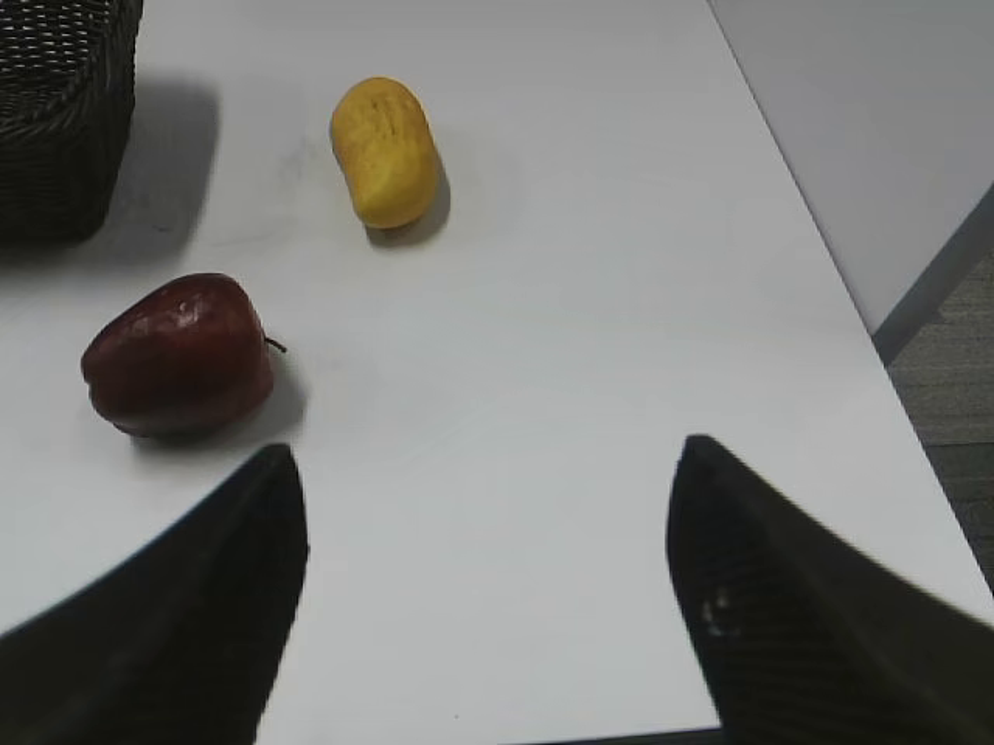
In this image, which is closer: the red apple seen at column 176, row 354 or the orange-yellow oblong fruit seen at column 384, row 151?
The red apple.

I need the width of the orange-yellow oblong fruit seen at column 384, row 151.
56 millimeters.

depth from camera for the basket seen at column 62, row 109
373 millimeters.

